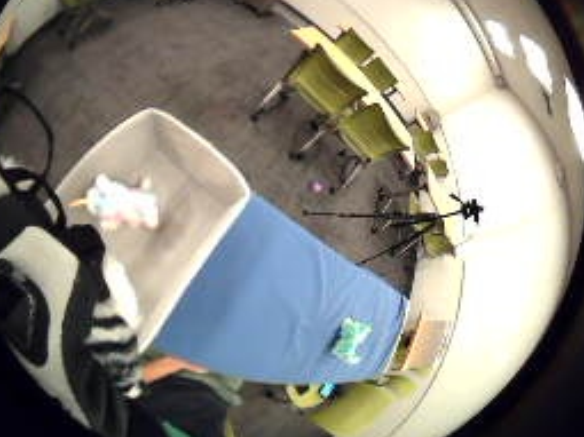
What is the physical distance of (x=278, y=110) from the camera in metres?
1.444

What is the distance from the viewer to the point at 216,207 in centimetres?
31.6

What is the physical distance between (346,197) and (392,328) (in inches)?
47.62

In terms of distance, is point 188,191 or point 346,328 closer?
point 188,191

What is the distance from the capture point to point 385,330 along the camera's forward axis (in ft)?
1.815

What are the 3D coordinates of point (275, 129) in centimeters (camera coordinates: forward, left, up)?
(136.6, 12.6, 77.1)

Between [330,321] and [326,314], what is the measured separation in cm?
3.0

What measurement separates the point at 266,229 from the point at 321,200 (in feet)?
3.541

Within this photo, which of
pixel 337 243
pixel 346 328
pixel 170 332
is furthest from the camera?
pixel 337 243

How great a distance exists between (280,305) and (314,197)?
3.580 ft

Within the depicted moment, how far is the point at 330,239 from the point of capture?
1434mm

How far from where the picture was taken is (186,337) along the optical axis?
0.284m

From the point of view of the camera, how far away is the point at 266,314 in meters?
0.380

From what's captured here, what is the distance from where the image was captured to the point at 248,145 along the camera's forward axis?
3.845ft

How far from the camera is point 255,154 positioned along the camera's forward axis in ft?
3.907

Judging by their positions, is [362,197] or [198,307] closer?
[198,307]

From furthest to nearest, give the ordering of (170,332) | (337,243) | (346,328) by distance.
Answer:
(337,243) > (346,328) > (170,332)

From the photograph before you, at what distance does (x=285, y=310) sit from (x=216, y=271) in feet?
0.628

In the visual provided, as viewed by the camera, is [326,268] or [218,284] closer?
[218,284]

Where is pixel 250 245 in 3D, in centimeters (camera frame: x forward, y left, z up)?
(39.0, 9.3, -6.5)

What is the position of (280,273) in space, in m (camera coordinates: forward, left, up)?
(0.413, 0.026, -0.134)

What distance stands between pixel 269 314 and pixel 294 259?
147mm

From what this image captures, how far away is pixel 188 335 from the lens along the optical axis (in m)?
0.287
